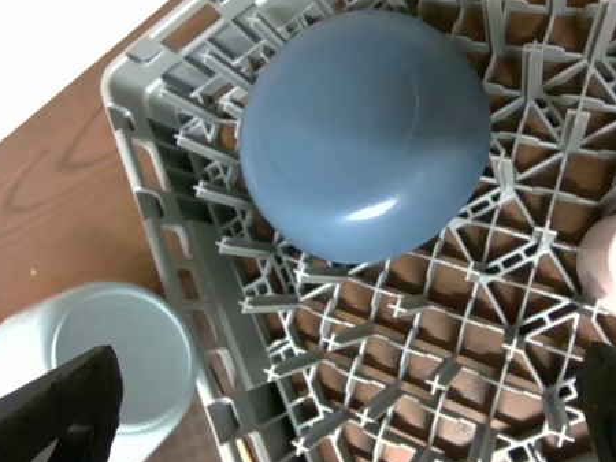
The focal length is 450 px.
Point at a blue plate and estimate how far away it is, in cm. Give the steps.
Pixel: (364, 133)
Edges: (274, 226), (453, 47)
Span in the image = √((453 - 274)² + (226 - 47)²) = 253 px
True span ≈ 17.8 cm
Depth = focal length × true span / span in the image = 450 × 17.8 / 253 = 31.7 cm
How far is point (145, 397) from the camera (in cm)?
25.5
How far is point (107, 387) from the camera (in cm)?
8.3
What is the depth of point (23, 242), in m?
0.575
